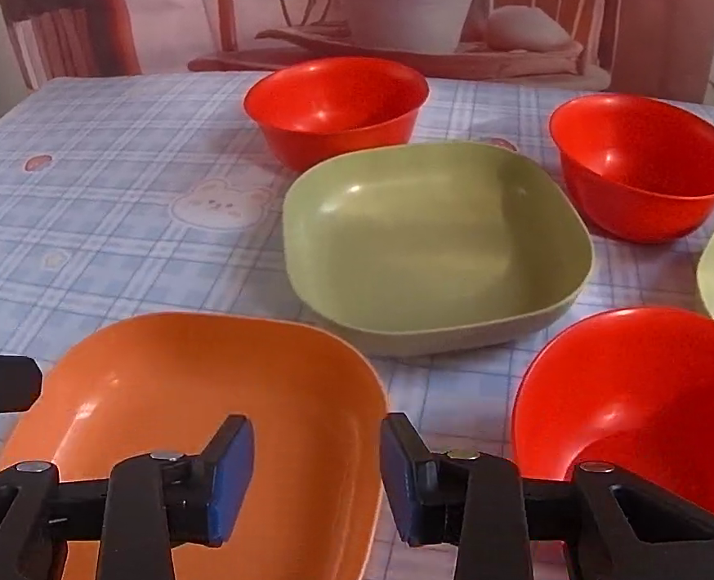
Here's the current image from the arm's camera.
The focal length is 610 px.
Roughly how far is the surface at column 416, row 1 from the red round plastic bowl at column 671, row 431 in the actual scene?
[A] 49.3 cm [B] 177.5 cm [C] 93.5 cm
A
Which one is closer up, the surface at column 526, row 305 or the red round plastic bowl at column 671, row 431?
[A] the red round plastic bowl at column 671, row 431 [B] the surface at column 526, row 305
A
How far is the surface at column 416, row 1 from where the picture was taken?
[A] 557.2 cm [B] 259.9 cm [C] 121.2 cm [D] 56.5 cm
D
